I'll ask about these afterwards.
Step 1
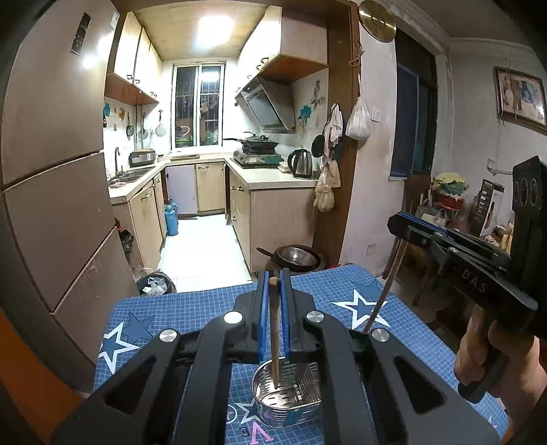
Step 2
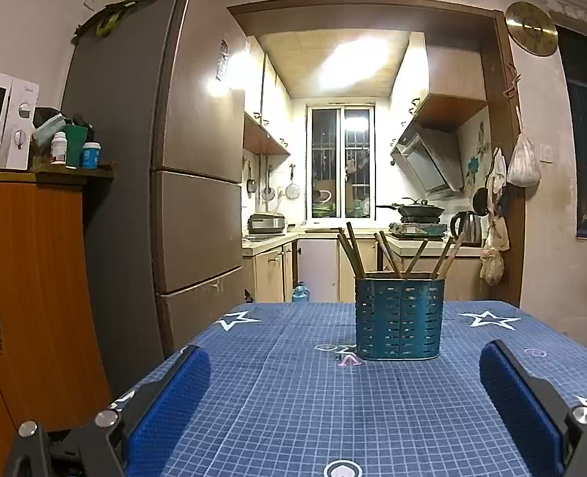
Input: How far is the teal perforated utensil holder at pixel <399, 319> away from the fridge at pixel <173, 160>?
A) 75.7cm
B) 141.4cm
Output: A
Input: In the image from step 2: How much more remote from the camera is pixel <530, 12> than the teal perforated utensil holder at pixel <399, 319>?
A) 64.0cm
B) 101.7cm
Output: A
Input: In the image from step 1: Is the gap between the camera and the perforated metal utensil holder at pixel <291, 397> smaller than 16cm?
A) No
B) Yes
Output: A
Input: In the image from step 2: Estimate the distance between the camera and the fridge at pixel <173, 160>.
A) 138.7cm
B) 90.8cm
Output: B
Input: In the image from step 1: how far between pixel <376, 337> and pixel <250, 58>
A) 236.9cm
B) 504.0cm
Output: A
